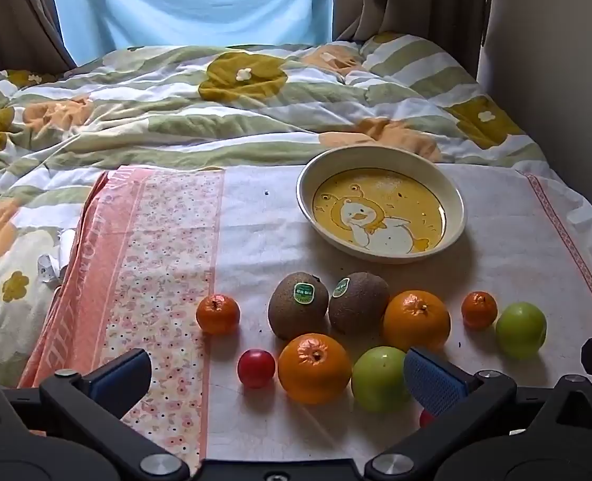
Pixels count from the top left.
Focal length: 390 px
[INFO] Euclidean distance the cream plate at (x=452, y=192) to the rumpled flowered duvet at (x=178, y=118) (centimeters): 72.6
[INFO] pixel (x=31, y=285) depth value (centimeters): 62.0
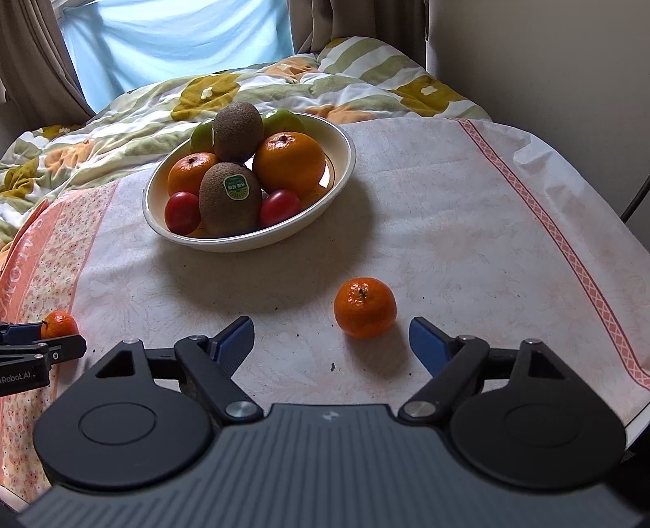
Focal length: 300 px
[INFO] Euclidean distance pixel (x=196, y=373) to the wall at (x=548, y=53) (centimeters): 98.2
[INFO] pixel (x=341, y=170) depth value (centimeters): 25.8
